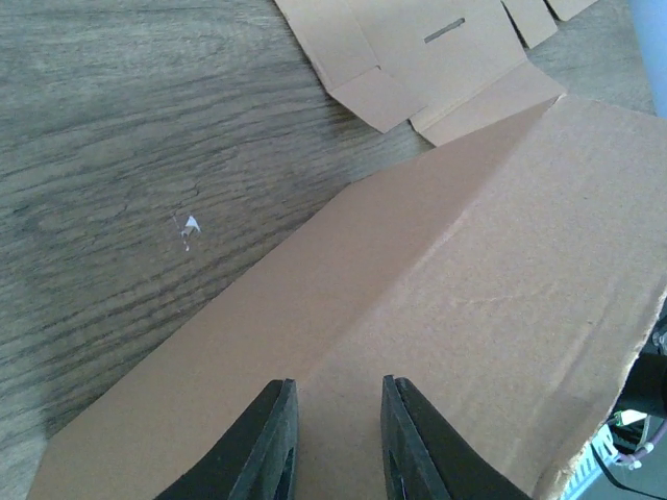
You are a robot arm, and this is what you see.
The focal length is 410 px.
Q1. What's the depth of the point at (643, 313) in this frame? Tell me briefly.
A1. 11.0 centimetres.

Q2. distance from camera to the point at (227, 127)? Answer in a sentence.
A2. It's about 28.5 centimetres away.

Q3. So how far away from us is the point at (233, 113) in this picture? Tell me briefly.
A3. 28.8 centimetres, roughly.

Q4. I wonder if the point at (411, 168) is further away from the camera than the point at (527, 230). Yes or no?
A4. Yes

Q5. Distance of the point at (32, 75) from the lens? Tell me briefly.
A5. Around 23.6 centimetres.

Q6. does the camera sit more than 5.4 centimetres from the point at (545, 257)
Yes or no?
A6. Yes

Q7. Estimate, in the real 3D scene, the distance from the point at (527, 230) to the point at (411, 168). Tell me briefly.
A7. 11.4 centimetres or so.

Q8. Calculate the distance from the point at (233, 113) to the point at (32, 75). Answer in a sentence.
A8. It comes to 11.7 centimetres.

